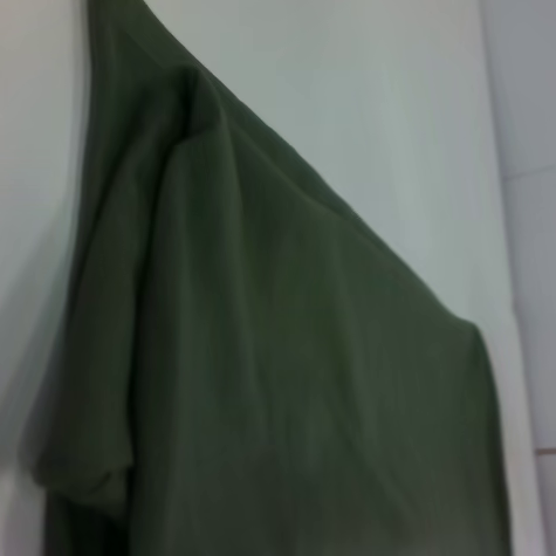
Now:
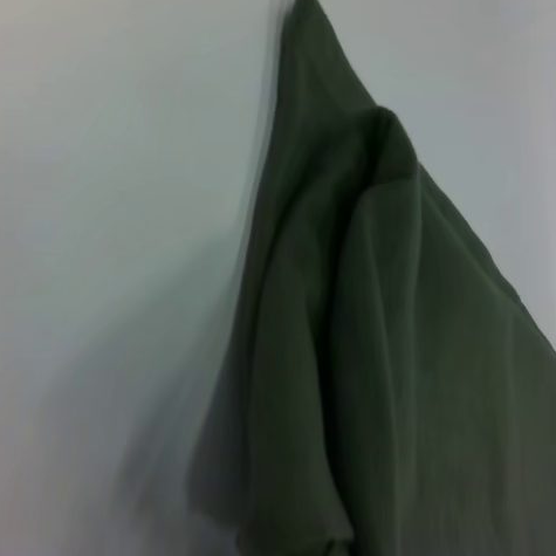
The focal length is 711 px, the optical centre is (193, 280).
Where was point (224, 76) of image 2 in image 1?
[19, 16]
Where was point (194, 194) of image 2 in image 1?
[0, 130]
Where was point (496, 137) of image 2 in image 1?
[317, 60]
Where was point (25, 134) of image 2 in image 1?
out of view
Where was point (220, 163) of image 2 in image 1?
[25, 99]
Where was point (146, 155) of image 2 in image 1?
out of view
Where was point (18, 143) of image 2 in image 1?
out of view
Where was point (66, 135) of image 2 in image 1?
out of view
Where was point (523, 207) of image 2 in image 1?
[350, 124]
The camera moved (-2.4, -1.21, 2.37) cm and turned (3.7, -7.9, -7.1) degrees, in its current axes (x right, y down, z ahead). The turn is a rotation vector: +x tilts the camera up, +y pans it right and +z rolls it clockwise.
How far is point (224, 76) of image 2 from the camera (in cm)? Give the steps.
Match in image 1: (19, 16)
Lens distortion: small
Without the rotation = (19, 16) rotated by (-3.7, 7.9, 7.1) degrees = (152, 59)
Parallax in x = 152 − 224 = -72 px
Pixels from centre = 152 − 193 = -41 px
Depth = (focal length × move right − pixels from centre × move ahead) / parallax = (711 × (-2.4) − (-41) × 2.37) / (-72) = (-1706.4 − (-97.17)) / (-72) = -1609.23 / (-72) = 22.4 cm
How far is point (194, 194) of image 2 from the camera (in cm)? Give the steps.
Match in image 1: (0, 130)
Lens distortion: small
Without the rotation = (0, 130) rotated by (-3.7, 7.9, 7.1) degrees = (120, 165)
Parallax in x = 120 − 194 = -74 px
Pixels from centre = 120 − 193 = -73 px
Depth = (focal length × move right − pixels from centre × move ahead) / parallax = (711 × (-2.4) − (-73) × 2.37) / (-74) = (-1706.4 − (-173.01)) / (-74) = -1533.39 / (-74) = 20.7 cm
